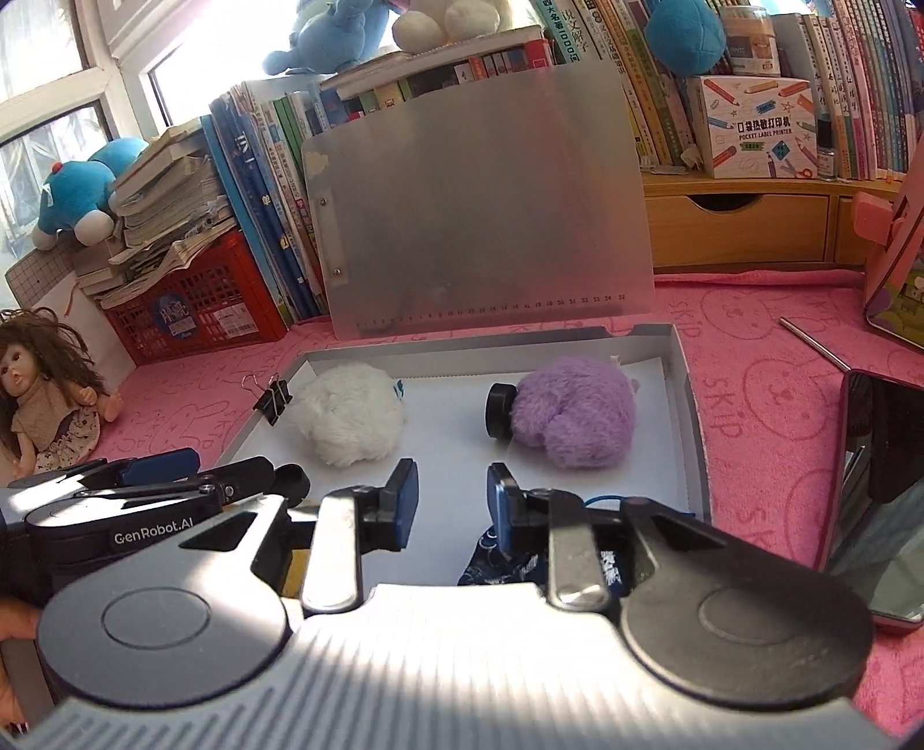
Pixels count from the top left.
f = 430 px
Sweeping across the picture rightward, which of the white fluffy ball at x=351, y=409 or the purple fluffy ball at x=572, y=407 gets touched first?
the white fluffy ball

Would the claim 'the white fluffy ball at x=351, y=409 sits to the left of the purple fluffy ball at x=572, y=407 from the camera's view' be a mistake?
no

